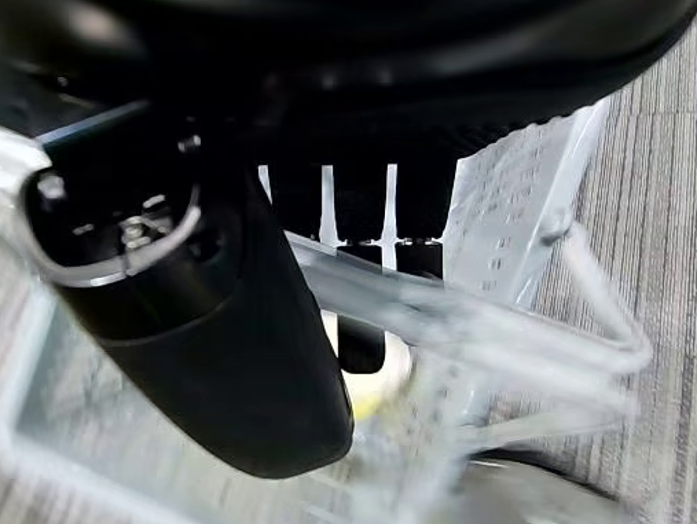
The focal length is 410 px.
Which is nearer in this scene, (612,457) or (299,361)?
(299,361)

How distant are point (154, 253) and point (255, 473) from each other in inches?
2.21

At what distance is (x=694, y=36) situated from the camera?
0.76 metres

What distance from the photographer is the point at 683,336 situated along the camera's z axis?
22.61 inches

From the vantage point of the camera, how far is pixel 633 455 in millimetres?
530

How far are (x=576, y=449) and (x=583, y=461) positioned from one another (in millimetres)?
16

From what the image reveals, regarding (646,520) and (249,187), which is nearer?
(249,187)

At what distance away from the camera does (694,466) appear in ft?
1.65

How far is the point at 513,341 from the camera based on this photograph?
130 mm

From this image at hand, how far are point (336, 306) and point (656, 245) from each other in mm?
702

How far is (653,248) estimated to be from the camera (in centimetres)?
63.8

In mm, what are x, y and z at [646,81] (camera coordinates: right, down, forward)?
(512, -308, 758)

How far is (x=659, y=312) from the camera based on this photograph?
23.54 inches

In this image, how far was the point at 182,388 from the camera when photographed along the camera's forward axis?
0.06 metres

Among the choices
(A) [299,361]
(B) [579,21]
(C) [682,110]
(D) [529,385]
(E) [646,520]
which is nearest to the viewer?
(B) [579,21]

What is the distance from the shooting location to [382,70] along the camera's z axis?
0.05m

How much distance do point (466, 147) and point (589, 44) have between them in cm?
2.2

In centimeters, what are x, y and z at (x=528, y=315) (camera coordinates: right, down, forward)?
(6.0, 1.8, 13.9)

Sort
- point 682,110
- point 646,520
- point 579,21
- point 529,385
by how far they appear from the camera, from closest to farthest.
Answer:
point 579,21 → point 529,385 → point 646,520 → point 682,110

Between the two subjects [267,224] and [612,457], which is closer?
[267,224]

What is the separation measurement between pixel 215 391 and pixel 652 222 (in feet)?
2.51

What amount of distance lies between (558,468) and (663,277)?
314 millimetres

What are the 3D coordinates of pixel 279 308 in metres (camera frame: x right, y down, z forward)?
(-0.011, 0.007, 0.064)
